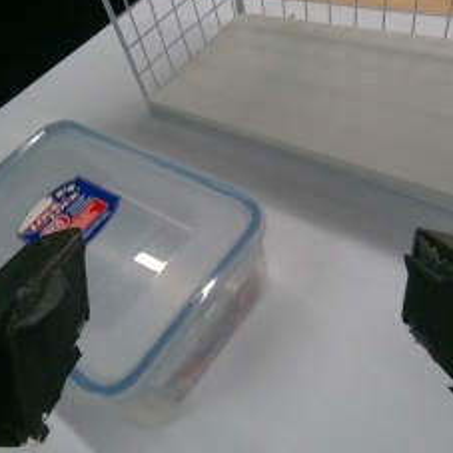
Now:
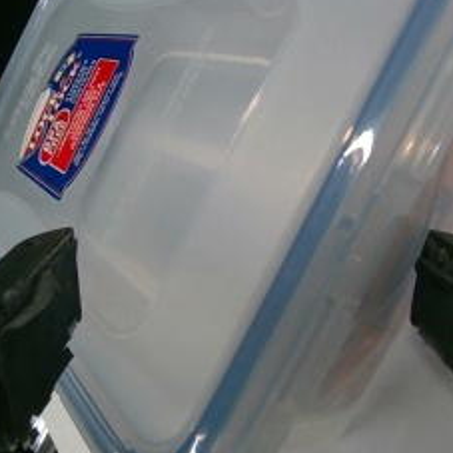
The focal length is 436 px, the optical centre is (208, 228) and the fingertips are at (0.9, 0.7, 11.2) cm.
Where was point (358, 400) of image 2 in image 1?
[181, 401]
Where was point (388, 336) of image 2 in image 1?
[203, 366]
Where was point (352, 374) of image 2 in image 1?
[184, 381]
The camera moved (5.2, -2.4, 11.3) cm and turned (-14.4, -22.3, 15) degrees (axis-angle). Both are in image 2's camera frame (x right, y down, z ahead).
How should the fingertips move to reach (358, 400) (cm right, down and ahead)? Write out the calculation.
Match in image 1: (181, 401)
Lens distortion: small
Corrected for the turn = (181, 401) rotated by (14.4, 22.3, -15) degrees = (384, 269)
Disparity in y = 269 - 400 = -131 px
Pixels from centre = 269 - 228 = 41 px
Depth = (focal length * move down - pixels from centre * move ahead) / disparity = (436 * (-2.4) - 41 * 11.3) / (-131) = (-1046.4 - 463.3) / (-131) = -1509.7 / (-131) = 11.5 cm
Right of the camera = (x - centre x) * depth / focal length = (358 - 208) * 11.5 / 436 = 4.0 cm
Down from the camera = (y - centre y) * depth / focal length = (400 - 228) * 11.5 / 436 = 4.5 cm
Offset = (right, down, depth) - fingertips = (4.0, 4.5, 11.5) - (0.9, 0.7, 11.2) = (3.1, 3.8, 0.3) cm
Would closing now pinch that exact spot? no
